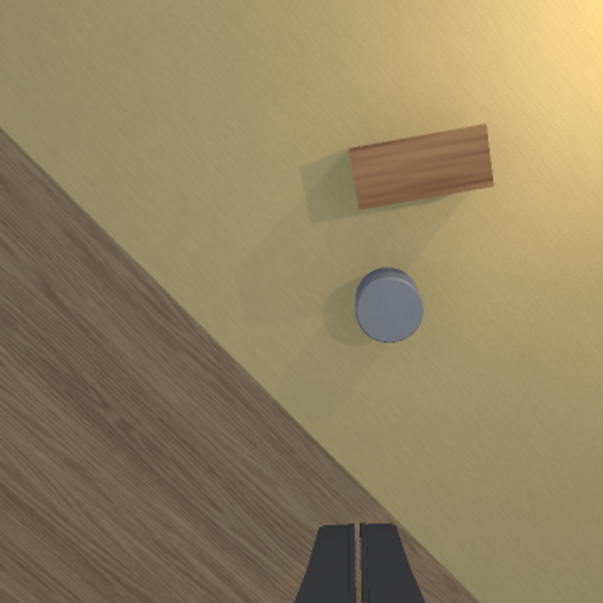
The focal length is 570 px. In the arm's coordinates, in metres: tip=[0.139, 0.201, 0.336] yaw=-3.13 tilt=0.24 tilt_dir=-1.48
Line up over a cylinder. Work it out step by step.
Cylinder: at (389, 304)
Where the gripper would land: (358, 276)
Gap right in the image ~ 0.018 m
Gap up in the image ~ -0.010 m
Image right, in the arm's axes = (cos(yaw), sin(yaw)) = (cos(-3.13), sin(-3.13)) = (-1.000, -0.012)
Image up, in the arm's axes = (-sin(yaw), cos(yaw)) = (0.012, -1.000)
Move = gap right * image right + gap up * image up = 0.018 * (-1.000, -0.012) + (-0.010) * (0.012, -1.000) = (-0.018, 0.010) m
Goal = tip + move = (0.139, 0.201) + (-0.018, 0.010) = (0.121, 0.211) m
Length of the move = sqrt((-0.018)**2 + 0.010**2) = 0.021 m
Lined up to begin with (within 0.02 m)? 0.021 >= 0.02, so no
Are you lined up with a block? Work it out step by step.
Block: at (421, 166)
Where the gripper would land: (358, 276)
Gap right in the image ~ 0.034 m
Gap up in the image ~ 0.068 m
Image right, in the arm's axes = (cos(yaw), sin(yaw)) = (cos(-3.13), sin(-3.13)) = (-1.000, -0.012)
Image up, in the arm's axes = (-sin(yaw), cos(yaw)) = (0.012, -1.000)
Move = gap right * image right + gap up * image up = 0.034 * (-1.000, -0.012) + 0.068 * (0.012, -1.000) = (-0.033, -0.068) m
Goal = tip + move = (0.139, 0.201) + (-0.033, -0.068) = (0.106, 0.133) m
Length of the move = sqrt((-0.033)**2 + (-0.068)**2) = 0.076 m
Lined up (within 0.02 m)? 0.076 >= 0.02, so no
